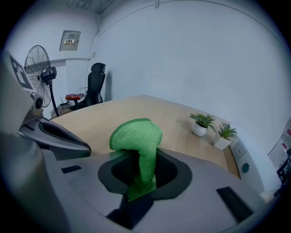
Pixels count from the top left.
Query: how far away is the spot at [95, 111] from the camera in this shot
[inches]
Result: Depth: 11.7 inches.
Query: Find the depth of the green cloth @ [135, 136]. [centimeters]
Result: Depth: 8.3 centimeters.
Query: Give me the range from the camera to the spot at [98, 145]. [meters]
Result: Its depth is about 0.147 meters.
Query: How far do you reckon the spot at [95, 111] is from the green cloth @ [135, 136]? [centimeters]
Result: Just about 32.4 centimeters.
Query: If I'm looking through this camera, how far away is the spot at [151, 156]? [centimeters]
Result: 7.7 centimeters.
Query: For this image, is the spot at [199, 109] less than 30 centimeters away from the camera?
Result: No.
